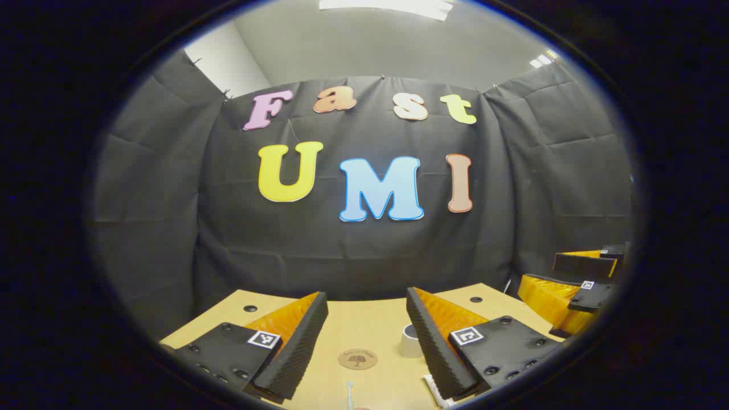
Q: Measure how far the point at (310, 265) and the point at (285, 176) are from each other. Measure in cm.
A: Approximately 53.3 cm.
Q: Distance from camera to the point at (335, 241): does it exceed 100 cm? Return a boolean.
A: False
Q: How far from the point at (274, 95) is the point at (335, 241), in cm?
A: Approximately 115.7 cm.
Q: Let me know the depth of the point at (285, 176). Measure in cm.
A: Approximately 86.9 cm.
Q: Estimate the real-world distance between the point at (410, 192) and the point at (504, 138). Measure in cm.
A: Approximately 75.5 cm.
